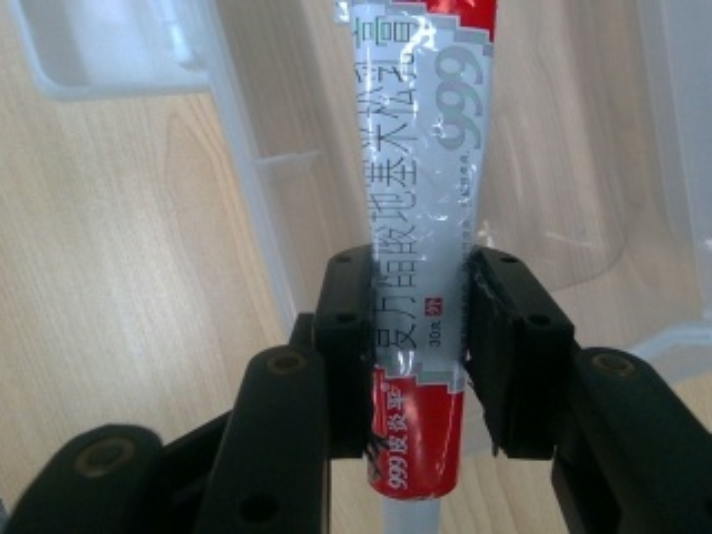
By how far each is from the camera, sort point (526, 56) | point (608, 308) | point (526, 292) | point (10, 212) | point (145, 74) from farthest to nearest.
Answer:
point (608, 308)
point (526, 56)
point (10, 212)
point (145, 74)
point (526, 292)

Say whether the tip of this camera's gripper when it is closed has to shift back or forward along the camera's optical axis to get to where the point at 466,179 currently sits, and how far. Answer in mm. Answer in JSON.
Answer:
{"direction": "back", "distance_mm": 23}

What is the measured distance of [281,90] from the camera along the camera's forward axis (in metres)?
0.223

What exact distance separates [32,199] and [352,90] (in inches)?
5.92

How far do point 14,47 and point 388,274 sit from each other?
20.9cm

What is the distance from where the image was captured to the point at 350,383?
0.079 m

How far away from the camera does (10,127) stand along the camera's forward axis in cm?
21.1

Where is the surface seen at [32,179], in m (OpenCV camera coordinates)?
(-0.141, -0.038, 0.214)

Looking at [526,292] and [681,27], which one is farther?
[681,27]

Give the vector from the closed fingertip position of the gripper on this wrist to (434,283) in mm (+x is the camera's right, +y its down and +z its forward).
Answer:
(3, -3, -18)

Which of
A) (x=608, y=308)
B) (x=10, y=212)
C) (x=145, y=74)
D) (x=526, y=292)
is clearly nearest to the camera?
(x=526, y=292)

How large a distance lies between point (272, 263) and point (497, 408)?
0.547ft

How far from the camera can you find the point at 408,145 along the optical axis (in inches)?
3.45

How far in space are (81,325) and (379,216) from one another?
0.625ft

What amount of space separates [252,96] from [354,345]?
0.580ft

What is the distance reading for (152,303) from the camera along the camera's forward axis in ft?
0.750

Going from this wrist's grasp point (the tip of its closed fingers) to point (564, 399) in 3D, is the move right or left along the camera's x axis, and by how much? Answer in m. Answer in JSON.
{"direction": "right", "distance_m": 0.020}

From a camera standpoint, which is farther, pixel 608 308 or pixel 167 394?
pixel 608 308

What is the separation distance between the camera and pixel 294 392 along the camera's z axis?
0.067 meters

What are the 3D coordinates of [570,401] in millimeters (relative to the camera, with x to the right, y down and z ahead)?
(32, 20, 71)

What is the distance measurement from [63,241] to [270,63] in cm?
12.2

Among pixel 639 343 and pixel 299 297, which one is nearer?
pixel 299 297

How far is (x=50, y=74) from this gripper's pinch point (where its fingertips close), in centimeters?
10.0

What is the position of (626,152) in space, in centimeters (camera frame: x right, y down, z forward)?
(14.4, -6.1, 25.1)

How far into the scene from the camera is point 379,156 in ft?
0.291

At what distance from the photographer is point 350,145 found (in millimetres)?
231

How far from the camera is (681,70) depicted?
24.9cm
